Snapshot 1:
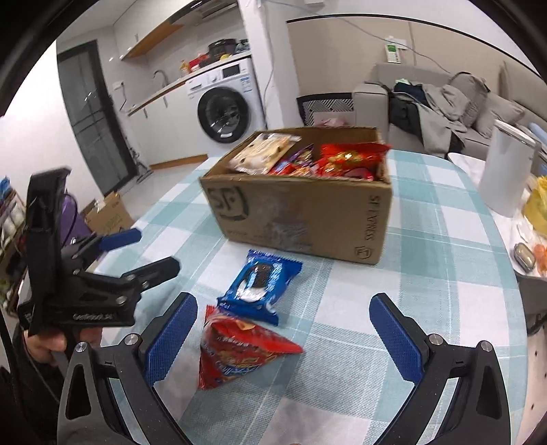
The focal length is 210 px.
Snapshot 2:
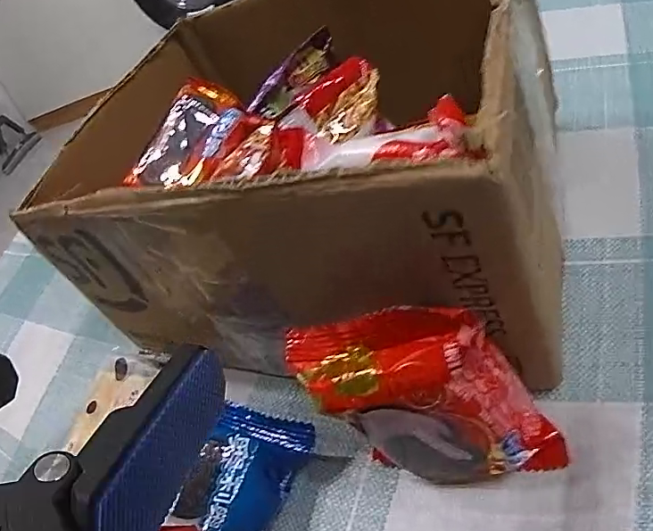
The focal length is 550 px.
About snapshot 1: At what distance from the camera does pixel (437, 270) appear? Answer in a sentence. That's 20.5 cm.
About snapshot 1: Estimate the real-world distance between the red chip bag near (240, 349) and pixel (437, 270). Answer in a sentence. My estimate is 23.6 cm.
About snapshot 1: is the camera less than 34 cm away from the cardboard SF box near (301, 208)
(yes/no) yes
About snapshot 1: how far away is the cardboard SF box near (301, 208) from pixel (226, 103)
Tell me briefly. Best guess: 177.5 cm.
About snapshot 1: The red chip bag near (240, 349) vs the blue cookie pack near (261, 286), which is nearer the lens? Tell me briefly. Should be the red chip bag.
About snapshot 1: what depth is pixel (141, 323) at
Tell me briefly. Estimated at 21.9 cm.
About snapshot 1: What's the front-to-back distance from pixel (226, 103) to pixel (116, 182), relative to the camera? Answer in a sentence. I'd say 56.3 cm.
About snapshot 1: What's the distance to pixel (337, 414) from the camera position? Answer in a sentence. Its depth is about 12.7 cm.
